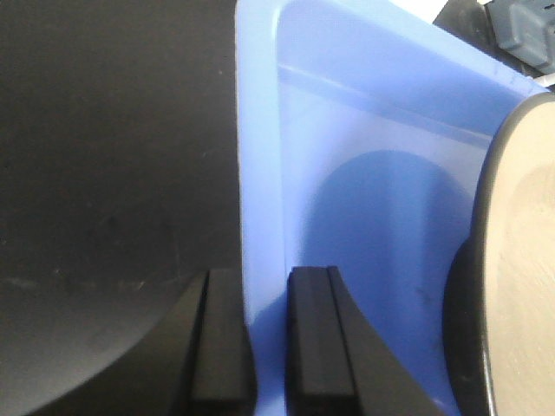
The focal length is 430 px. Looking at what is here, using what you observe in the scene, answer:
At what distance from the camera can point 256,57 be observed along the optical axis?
0.437 feet

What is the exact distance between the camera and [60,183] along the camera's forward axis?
1.013 feet

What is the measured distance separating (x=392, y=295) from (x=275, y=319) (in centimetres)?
11.0

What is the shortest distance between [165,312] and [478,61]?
0.258 meters

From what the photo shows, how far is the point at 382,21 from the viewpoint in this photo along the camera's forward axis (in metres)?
0.166

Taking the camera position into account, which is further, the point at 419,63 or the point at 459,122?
the point at 459,122

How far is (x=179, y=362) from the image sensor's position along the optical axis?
0.069m

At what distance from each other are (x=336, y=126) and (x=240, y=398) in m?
0.144

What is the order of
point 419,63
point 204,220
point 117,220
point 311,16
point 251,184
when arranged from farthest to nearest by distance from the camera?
point 204,220, point 117,220, point 419,63, point 311,16, point 251,184

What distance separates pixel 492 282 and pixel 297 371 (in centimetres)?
14.4

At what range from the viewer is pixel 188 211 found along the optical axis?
35.3cm

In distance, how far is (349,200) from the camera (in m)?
0.195

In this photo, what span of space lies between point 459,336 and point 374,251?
62 mm

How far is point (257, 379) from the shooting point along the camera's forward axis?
102mm

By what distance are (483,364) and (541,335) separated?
11.1cm

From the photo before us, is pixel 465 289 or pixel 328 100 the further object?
pixel 328 100

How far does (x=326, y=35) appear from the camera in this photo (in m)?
0.165

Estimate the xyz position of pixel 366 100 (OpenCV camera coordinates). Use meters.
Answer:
(0.047, -0.044, 0.205)

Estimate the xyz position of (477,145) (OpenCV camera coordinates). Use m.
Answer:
(0.121, -0.027, 0.249)

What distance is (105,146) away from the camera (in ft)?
1.093

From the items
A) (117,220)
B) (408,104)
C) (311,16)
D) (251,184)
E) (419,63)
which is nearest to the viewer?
(251,184)

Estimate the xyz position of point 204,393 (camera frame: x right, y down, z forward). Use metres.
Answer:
(-0.010, 0.033, 0.071)

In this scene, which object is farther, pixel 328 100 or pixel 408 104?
pixel 408 104
